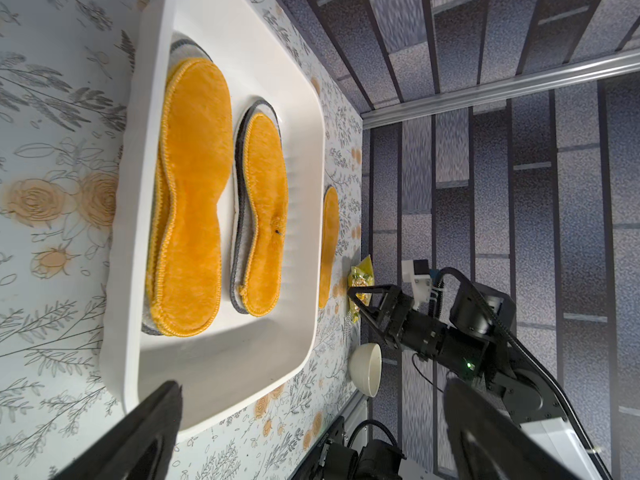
**Question:** How far are the gripper fingertips from the orange insole at x=194, y=164, in cm?
**Answer:** 20

